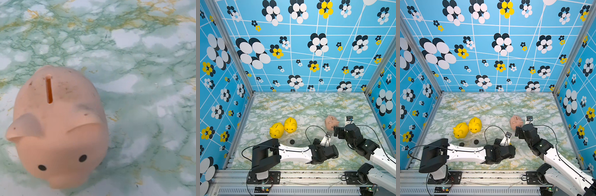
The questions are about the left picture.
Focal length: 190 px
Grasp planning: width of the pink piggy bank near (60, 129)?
about 0.103 m
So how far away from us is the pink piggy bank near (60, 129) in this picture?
about 0.161 m
